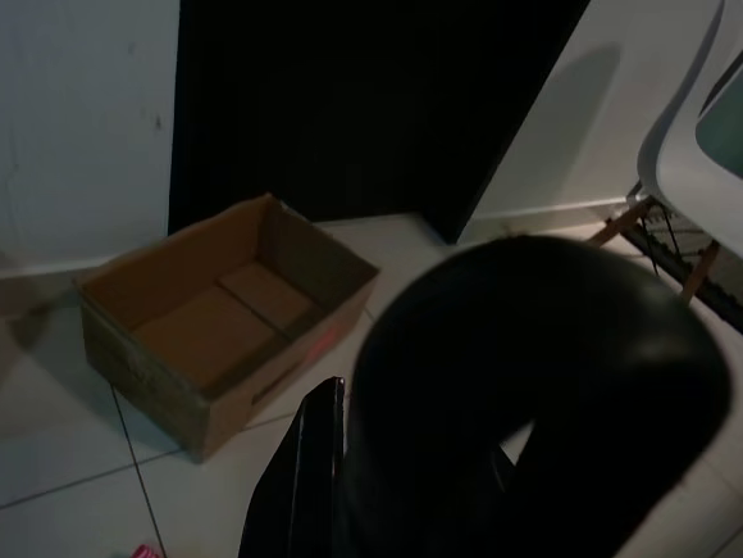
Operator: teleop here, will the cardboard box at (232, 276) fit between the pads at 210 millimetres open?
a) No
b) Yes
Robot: a
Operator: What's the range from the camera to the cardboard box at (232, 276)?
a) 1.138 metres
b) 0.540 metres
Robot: a
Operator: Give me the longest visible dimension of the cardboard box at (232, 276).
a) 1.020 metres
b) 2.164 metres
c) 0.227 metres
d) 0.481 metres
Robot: d
